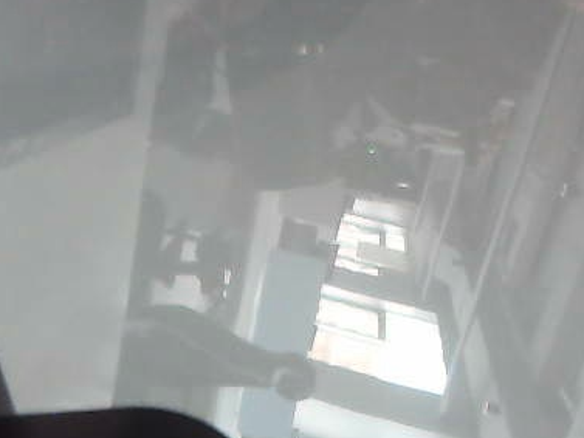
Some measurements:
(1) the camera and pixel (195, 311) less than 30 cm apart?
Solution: nope
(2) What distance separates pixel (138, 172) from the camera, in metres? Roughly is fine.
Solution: approximately 0.35 m
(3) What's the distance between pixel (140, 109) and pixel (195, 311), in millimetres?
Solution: approximately 109 mm
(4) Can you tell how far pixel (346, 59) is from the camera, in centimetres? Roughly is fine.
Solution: approximately 32 cm
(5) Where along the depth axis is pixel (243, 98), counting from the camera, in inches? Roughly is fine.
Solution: approximately 13 in
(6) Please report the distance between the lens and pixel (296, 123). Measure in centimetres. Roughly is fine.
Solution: approximately 33 cm
